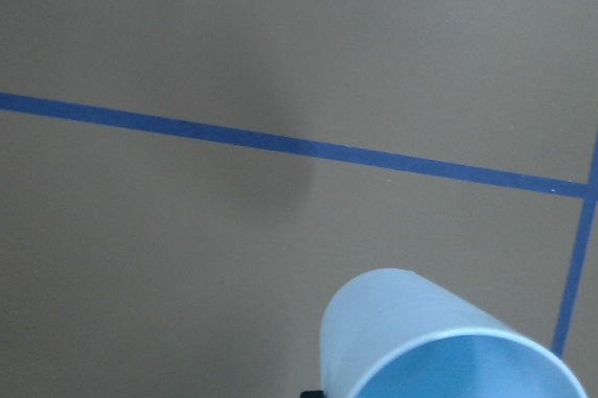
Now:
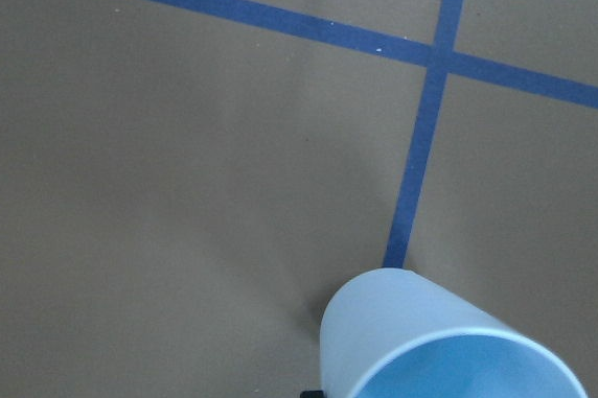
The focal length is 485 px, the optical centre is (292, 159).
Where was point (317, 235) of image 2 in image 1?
[514, 315]
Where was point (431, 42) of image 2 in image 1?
[586, 182]
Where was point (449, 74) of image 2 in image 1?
[597, 202]
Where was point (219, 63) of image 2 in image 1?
[451, 207]
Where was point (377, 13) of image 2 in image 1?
[552, 166]
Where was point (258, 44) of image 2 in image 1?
[476, 193]
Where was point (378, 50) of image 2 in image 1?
[553, 190]
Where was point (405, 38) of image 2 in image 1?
[569, 181]
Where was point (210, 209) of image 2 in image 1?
hidden
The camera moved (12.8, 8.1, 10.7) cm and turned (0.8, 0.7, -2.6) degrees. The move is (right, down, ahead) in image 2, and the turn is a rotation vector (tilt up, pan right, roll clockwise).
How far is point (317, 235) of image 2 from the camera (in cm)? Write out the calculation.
Same point in image 1: (514, 315)
Lens distortion: small
With the camera's turn undone = (514, 315) rotated by (-0.8, -0.7, 2.6) degrees = (500, 331)
Parallax in x = 500 - 317 = 183 px
Pixels from centre = 500 - 292 = 208 px
Depth = (focal length * move right - pixels from centre * move ahead) / parallax = (485 * 12.8 - 208 * 10.7) / 183 = (6208 - 2225.6) / 183 = 3982.4 / 183 = 21.8 cm
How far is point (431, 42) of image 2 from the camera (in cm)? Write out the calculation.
Same point in image 1: (586, 182)
Lens distortion: small
With the camera's turn undone = (586, 182) rotated by (-0.8, -0.7, 2.6) degrees = (577, 202)
Parallax in y = 202 - 42 = 160 px
Pixels from centre = 202 - 159 = 43 px
Depth = (focal length * move down - pixels from centre * move ahead) / parallax = (485 * 8.1 - 43 * 10.7) / 160 = (3928.5 - 460.1) / 160 = 3468.4 / 160 = 21.7 cm
